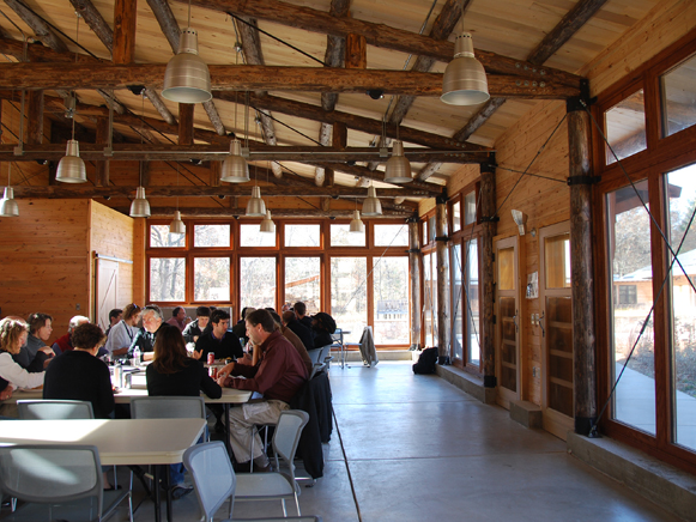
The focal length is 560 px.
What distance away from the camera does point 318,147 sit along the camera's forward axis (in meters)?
7.45

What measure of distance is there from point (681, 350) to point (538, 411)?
239 cm

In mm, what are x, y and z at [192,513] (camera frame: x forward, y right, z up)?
(3813, -1051, -1702)

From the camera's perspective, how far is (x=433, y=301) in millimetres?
11866

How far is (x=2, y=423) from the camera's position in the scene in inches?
128

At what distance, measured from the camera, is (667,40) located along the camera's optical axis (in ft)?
13.8

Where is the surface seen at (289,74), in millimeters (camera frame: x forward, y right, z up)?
(5087, -529, 1681)

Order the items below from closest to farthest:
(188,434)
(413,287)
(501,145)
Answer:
(188,434) → (501,145) → (413,287)

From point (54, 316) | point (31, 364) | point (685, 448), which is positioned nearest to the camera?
point (685, 448)

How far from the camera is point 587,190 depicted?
5213 mm

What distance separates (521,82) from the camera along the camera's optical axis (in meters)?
5.20

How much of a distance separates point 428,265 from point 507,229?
511 cm

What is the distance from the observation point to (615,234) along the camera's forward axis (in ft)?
16.5

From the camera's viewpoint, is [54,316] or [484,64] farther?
[54,316]

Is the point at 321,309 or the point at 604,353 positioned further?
the point at 321,309

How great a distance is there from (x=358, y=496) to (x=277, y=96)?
5.55 metres

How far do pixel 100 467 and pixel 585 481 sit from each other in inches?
145

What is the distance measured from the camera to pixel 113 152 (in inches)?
298

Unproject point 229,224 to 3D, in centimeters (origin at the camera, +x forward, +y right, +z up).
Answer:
(1358, -285, 88)

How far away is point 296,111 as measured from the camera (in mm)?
7804

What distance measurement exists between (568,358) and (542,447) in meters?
0.93

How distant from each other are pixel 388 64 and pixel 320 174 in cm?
565

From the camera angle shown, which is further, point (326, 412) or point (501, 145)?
point (501, 145)
